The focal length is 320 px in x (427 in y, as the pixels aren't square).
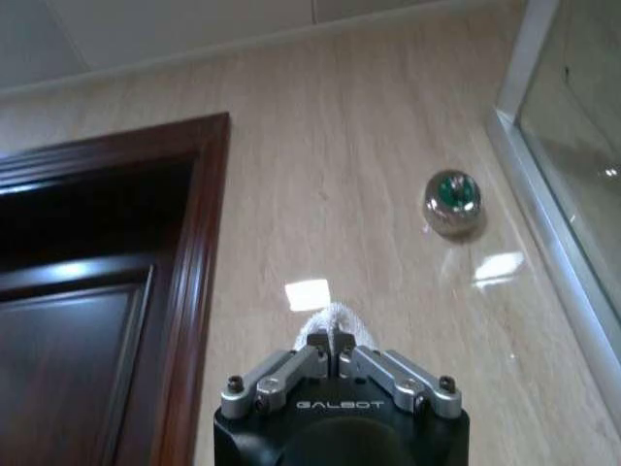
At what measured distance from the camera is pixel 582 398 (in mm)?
382

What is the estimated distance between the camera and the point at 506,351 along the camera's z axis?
0.41 m

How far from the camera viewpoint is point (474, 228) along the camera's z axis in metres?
0.51

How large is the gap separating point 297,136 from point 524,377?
48.9cm

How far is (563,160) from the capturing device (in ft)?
1.60

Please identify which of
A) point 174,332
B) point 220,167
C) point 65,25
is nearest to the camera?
point 174,332

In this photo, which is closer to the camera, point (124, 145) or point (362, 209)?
point (362, 209)

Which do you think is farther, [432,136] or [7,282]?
[7,282]

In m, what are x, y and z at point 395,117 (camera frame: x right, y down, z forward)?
(0.160, -0.185, 0.644)

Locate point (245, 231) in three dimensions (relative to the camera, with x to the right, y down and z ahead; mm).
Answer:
(-125, -10, 553)

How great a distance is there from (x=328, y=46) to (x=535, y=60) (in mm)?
461

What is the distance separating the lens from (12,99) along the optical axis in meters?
0.88

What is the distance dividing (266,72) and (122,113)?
1.192 ft

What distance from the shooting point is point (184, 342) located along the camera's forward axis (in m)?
0.46

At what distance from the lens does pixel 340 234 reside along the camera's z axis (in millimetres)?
530

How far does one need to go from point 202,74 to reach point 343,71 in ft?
1.20

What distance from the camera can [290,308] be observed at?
1.561 feet

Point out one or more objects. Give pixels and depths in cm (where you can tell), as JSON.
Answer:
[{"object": "towel", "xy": [331, 316]}, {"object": "chrome wall hook", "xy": [452, 200], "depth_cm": 49.8}]
